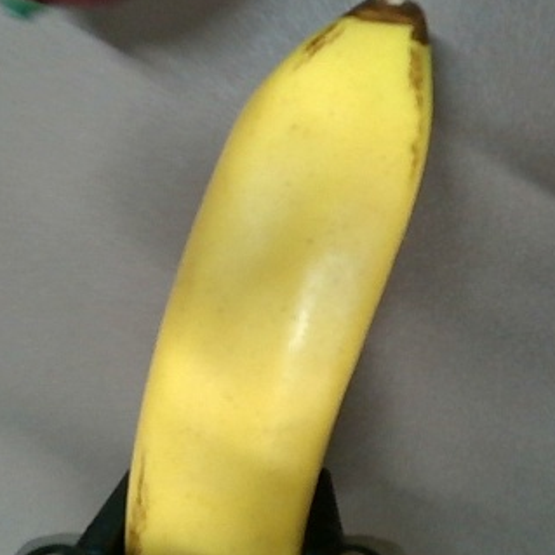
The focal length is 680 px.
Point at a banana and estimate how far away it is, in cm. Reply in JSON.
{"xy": [301, 223], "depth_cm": 11.1}
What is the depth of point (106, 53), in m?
0.148
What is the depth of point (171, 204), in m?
0.154
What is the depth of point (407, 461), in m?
0.158
